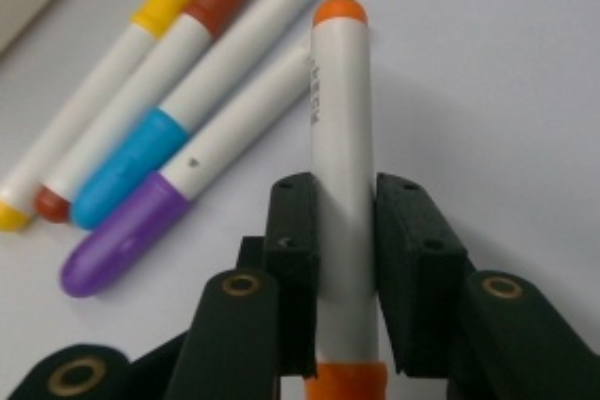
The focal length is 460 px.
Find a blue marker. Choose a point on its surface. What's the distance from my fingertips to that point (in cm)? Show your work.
Where the fingertips would meet: at (334, 203), depth ≈ 11.2 cm
Blue marker: at (167, 126), depth ≈ 16.1 cm
Forward = object depth - fingertip depth = 16.1 - 11.2 = 4.9 cm
Right of the fingertips ≈ -5.4 cm
Down from the fingertips ≈ -2.4 cm
Straight-line distance = sqrt(forward^2 + right^2 + down^2) = sqrt(4.9^2 + (-5.4)^2 + (-2.4)^2) = 7.7 cm
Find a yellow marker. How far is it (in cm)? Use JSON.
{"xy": [11, 203], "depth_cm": 16.1}
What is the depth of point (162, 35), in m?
0.179
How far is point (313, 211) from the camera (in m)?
0.088
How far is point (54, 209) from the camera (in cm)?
15.9
